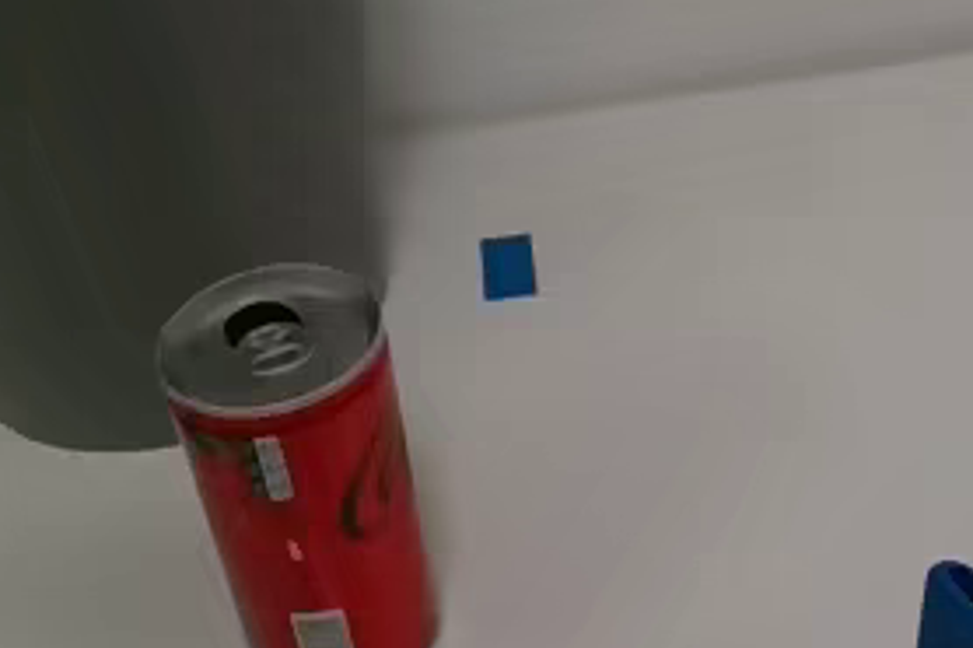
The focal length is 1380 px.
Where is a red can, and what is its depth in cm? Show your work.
Pixel: (306, 485)
Endpoints: (203, 509), (411, 463)
Size in pixels = sqrt((411 - 203)^2 + (509 - 463)^2) = 213 px
True size: about 4.9 cm
Depth = focal length * true size / size in pixels = 1380 * 4.9 / 213 = 31.7 cm
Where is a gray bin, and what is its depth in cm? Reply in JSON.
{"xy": [54, 29], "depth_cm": 34.8}
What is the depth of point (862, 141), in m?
0.524
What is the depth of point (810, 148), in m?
0.525
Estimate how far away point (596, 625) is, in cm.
35.7
